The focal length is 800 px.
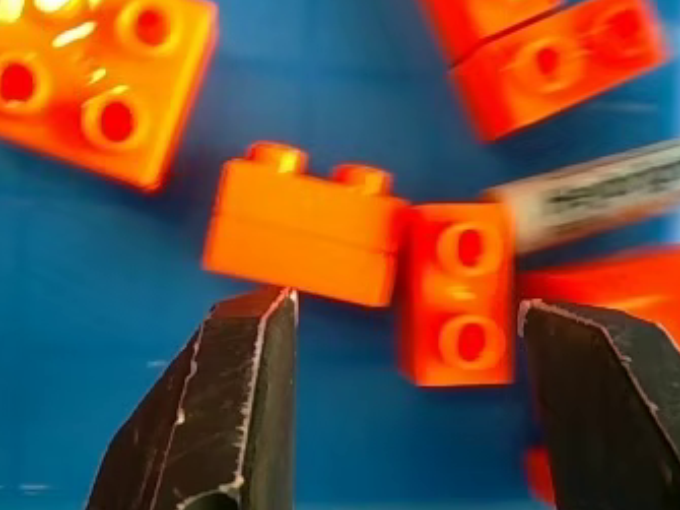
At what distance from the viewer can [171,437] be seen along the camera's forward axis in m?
0.072

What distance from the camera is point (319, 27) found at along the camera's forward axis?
0.149 m

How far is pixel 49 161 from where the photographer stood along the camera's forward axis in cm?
14.0

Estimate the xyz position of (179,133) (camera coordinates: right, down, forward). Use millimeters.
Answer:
(-28, -21, 143)

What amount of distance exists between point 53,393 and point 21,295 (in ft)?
0.058

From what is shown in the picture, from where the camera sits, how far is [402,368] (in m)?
0.143

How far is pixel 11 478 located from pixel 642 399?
0.106 m

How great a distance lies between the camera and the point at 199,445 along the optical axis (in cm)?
7.1

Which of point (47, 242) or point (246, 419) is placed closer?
point (246, 419)

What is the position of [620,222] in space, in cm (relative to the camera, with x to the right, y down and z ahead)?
(5.1, -0.6, 14.5)

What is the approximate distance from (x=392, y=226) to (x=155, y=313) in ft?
0.144

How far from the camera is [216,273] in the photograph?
0.464 feet

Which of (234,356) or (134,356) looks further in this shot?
(134,356)

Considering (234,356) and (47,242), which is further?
(47,242)

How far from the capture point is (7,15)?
121 millimetres

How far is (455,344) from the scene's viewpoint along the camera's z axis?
13.5 cm

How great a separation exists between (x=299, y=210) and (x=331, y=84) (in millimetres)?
29

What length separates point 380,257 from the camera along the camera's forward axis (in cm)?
13.6

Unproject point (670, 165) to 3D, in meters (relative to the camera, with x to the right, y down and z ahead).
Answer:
(0.060, -0.016, 0.145)

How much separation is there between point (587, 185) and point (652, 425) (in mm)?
76

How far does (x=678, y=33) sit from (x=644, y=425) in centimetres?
10.5
